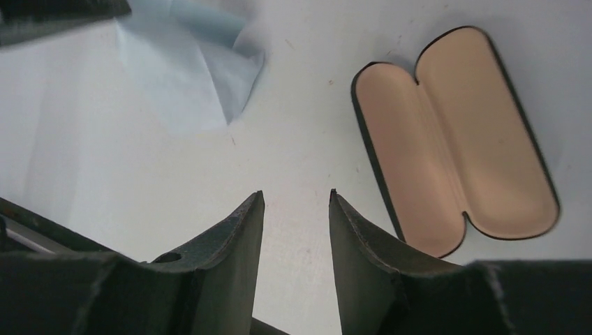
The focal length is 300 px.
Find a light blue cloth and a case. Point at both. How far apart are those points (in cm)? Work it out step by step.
Light blue cloth: pixel (194, 76), depth ≈ 31.0 cm
Case: pixel (455, 153), depth ≈ 24.7 cm
Offset across the image ≈ 25.1 cm
Depth offset = 31.0 - 24.7 = 6.3 cm
Distance = √(offset across the image² + depth offset²) = √(25.1² + 6.3²) = 25.9 cm
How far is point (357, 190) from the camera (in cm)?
27.6
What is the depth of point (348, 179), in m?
0.278
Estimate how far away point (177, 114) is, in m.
0.333
